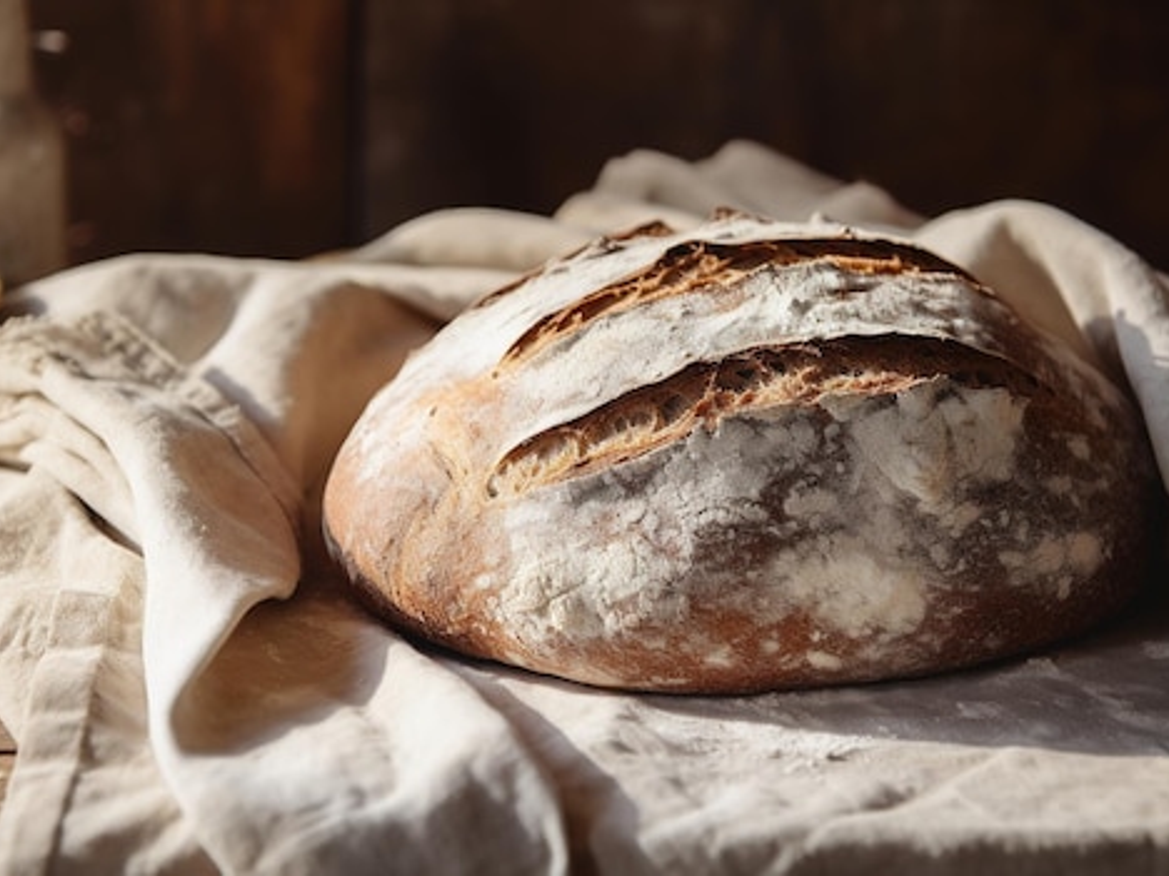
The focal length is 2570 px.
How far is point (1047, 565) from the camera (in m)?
0.76
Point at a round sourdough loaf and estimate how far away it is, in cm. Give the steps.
Pixel: (745, 470)
Edges: (333, 470), (1150, 462)
Apparent size = sqrt((1150 - 333)^2 + (470 - 462)^2) = 817 px
Physical size ≈ 24.0 cm
Depth = focal length * physical size / apparent size = 2570 * 24.0 / 817 = 75.5 cm
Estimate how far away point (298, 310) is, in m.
0.96
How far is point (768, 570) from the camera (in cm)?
73.1
